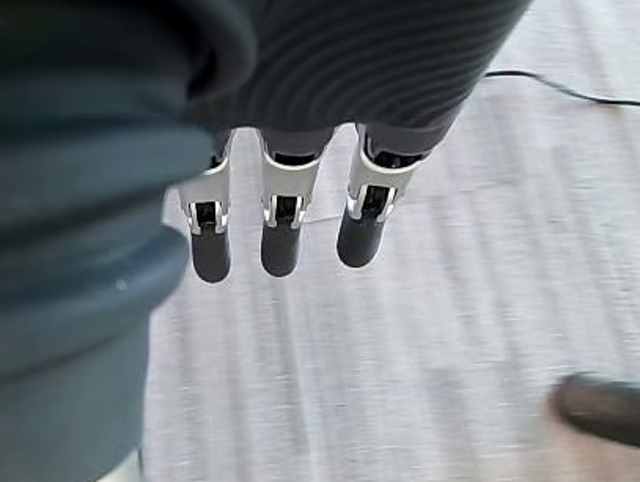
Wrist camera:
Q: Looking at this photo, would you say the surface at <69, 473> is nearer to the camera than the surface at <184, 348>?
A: yes
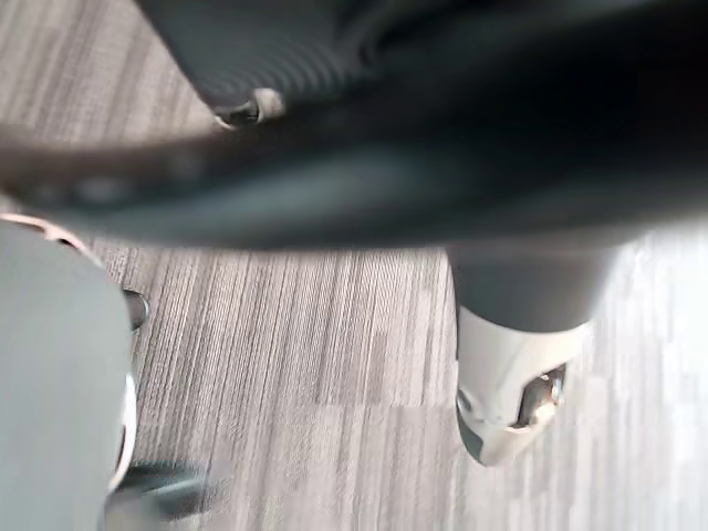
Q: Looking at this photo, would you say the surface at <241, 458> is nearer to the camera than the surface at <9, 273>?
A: no
